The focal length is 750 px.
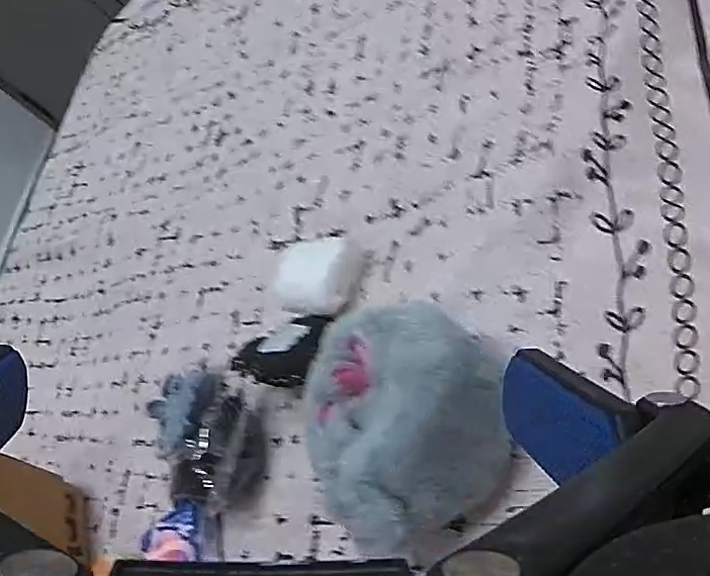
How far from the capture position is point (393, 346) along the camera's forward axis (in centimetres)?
29.9

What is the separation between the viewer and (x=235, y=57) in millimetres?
630

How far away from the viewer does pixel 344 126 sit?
49.2cm

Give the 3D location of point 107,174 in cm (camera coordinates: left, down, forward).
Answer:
(23.0, -10.3, 67.2)

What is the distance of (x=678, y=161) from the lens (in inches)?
12.82

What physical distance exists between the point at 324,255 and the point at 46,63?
5.000 feet

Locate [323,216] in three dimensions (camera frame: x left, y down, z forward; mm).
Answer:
(19, -43, 454)

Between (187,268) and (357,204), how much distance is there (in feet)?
0.49

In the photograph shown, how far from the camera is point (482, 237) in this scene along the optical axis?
357mm

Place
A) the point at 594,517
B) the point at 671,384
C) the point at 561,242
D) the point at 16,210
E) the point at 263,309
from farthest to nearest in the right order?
the point at 16,210 → the point at 263,309 → the point at 561,242 → the point at 671,384 → the point at 594,517

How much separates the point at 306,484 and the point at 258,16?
1.438ft

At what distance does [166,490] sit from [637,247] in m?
0.31

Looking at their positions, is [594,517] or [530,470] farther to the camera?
[530,470]

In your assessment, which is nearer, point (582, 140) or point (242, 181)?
point (582, 140)

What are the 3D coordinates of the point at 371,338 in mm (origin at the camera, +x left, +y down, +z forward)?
(-7, 21, 310)

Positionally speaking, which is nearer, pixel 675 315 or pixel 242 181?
pixel 675 315

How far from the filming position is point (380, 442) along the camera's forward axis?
0.925 ft

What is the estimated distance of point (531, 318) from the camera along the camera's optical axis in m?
0.33

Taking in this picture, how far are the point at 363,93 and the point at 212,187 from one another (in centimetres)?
13.4

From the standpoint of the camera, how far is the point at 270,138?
1.743ft

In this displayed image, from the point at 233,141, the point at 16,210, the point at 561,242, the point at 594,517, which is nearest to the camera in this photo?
the point at 594,517

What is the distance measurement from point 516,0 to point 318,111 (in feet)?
0.52

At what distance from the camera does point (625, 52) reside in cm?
35.9
